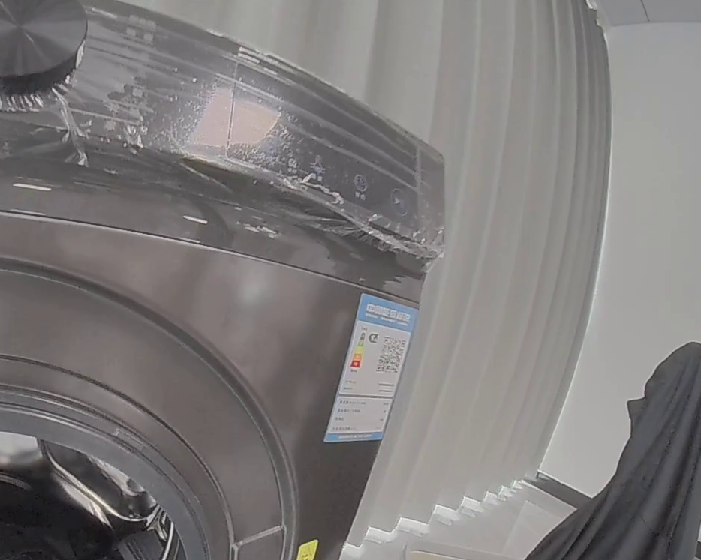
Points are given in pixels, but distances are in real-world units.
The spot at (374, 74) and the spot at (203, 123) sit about 81 cm from each other.
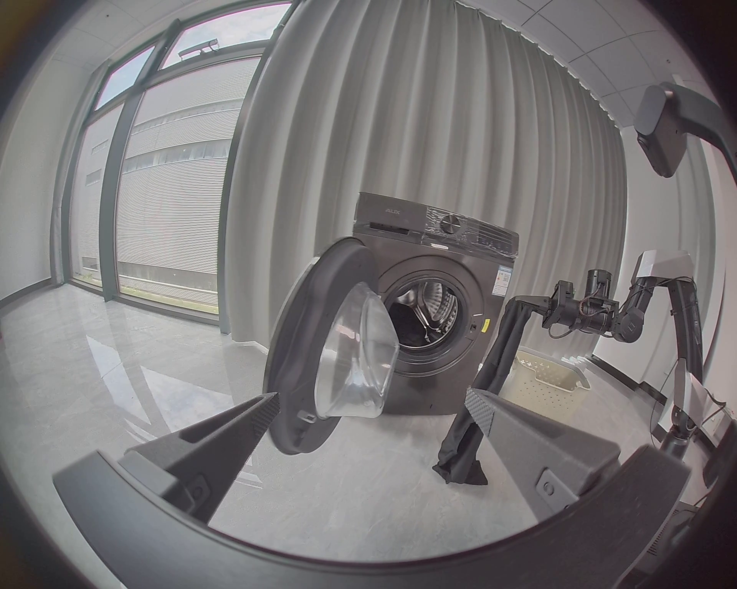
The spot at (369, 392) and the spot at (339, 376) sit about 5 cm from each other.
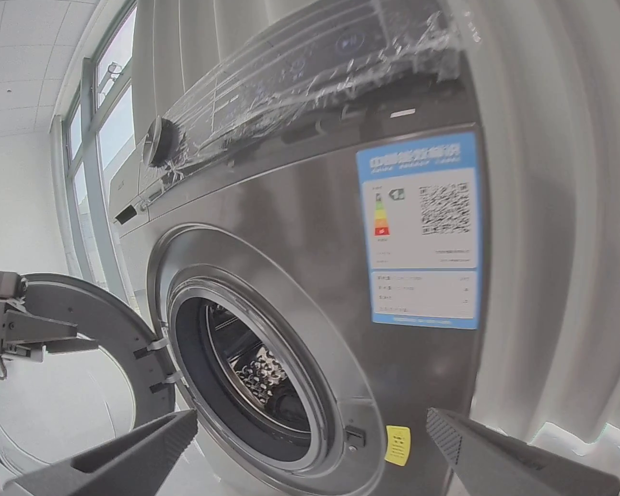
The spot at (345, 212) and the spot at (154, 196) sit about 26 cm from each other.
